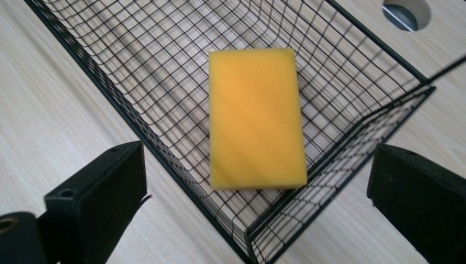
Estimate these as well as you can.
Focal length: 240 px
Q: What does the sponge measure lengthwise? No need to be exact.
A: I'd say 10 cm.
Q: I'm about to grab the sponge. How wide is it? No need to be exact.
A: About 6 cm, judging by the image.
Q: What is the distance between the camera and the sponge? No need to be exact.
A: It's 17 cm away.
